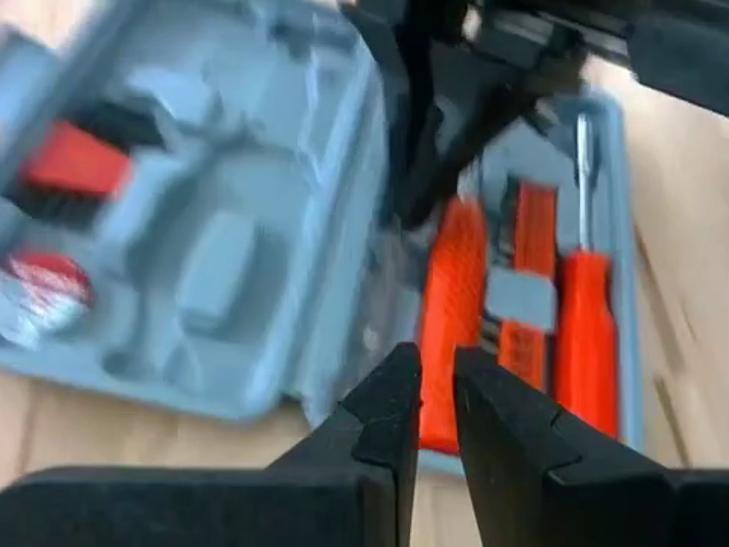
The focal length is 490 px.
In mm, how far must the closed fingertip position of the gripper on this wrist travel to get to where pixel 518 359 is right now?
85

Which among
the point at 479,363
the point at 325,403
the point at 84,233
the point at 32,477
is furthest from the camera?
the point at 84,233

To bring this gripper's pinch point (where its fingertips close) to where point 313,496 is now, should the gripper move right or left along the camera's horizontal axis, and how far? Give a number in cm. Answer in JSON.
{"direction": "left", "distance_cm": 1.9}

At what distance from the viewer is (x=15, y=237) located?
0.620 ft

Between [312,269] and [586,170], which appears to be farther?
[586,170]

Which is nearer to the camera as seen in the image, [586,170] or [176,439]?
[176,439]

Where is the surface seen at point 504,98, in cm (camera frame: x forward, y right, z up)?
(15.1, 4.4, 5.5)

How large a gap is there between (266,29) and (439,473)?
0.231 meters

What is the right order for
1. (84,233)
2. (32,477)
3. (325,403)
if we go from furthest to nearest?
(84,233), (325,403), (32,477)

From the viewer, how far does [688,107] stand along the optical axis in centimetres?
29.8

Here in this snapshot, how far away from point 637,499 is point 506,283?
0.162 meters

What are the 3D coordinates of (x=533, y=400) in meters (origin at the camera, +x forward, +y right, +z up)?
(0.075, 0.026, -0.020)

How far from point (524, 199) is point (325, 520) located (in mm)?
206

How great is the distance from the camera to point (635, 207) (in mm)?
253

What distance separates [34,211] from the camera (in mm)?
195

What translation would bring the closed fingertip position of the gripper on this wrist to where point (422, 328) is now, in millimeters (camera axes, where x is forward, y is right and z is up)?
(73, 6, 0)

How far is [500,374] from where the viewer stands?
0.283 feet

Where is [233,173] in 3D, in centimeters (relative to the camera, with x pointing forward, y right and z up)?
(21.4, -5.6, 4.3)

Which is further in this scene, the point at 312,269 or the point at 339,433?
the point at 312,269

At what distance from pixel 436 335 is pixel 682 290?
144 mm

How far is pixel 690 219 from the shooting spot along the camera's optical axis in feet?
0.841

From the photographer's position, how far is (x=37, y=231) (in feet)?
0.629

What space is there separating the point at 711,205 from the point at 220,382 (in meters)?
0.271

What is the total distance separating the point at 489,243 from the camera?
0.206 m

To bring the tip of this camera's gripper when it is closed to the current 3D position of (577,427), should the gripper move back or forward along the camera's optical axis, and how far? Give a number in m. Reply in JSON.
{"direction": "back", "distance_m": 0.043}

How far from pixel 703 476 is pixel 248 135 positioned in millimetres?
219

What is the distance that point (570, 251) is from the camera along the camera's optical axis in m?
0.215
